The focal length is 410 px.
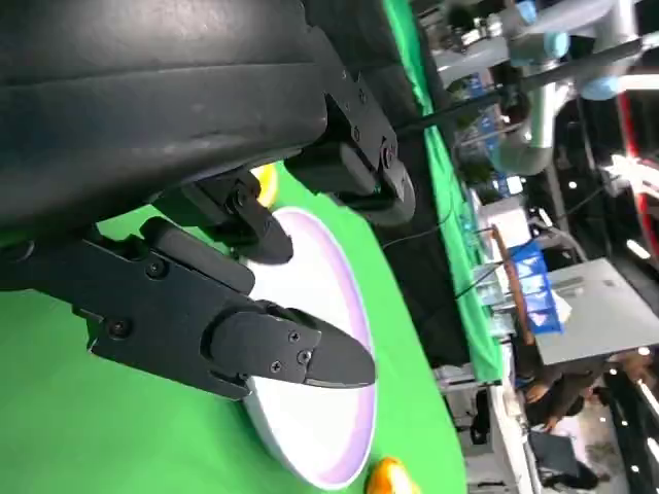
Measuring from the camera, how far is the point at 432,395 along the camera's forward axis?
0.637 meters

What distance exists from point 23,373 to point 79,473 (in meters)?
0.040

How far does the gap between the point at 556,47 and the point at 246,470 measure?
1469 millimetres

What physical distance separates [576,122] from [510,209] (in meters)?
3.819

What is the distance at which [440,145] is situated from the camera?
968mm

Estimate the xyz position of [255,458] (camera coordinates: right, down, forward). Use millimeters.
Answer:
(-44, 117, 223)

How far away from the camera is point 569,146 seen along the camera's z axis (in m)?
5.146

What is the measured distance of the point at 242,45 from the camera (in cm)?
7.0

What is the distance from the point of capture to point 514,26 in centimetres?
132.0

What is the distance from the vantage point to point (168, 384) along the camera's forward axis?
0.600 feet

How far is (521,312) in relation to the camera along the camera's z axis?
1.033 metres

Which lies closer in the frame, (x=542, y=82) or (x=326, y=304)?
(x=326, y=304)

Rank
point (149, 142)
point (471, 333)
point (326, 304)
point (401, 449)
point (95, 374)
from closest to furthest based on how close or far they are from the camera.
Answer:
point (149, 142) < point (95, 374) < point (326, 304) < point (401, 449) < point (471, 333)

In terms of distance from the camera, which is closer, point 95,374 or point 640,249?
point 95,374

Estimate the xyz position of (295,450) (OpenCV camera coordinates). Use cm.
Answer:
(-2.5, 12.8, 25.6)

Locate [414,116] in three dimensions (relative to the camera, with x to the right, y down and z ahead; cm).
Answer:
(16.2, -27.1, 82.9)

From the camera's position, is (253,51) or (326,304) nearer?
(253,51)

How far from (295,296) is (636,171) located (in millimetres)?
6095

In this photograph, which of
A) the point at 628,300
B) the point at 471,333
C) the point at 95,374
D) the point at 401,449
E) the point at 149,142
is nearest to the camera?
the point at 149,142

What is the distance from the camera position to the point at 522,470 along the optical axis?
1231mm

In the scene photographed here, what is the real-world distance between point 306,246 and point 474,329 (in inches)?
29.84

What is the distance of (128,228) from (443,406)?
0.621 m

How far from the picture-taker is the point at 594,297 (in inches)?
54.68
